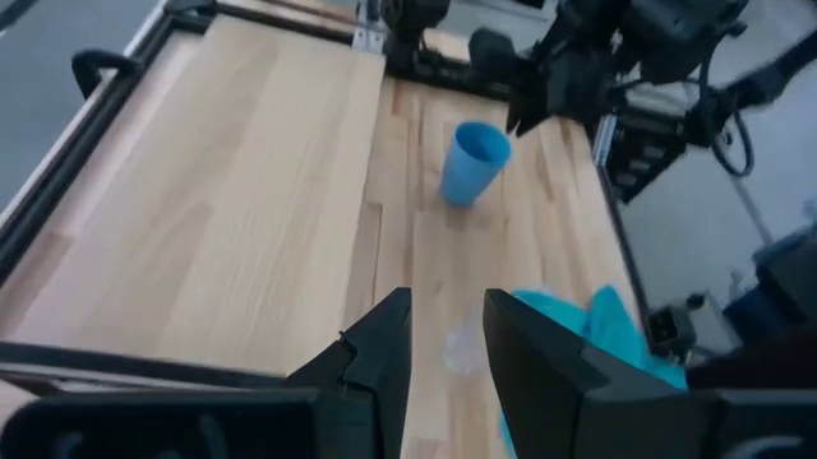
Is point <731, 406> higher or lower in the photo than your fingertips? Lower.
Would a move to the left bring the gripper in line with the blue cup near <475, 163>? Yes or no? No.
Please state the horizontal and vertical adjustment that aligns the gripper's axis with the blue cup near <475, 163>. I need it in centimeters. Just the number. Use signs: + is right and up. (6.6, -3.7)
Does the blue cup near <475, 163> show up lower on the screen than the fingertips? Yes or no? No.
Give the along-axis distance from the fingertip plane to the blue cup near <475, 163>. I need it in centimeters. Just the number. 41.4
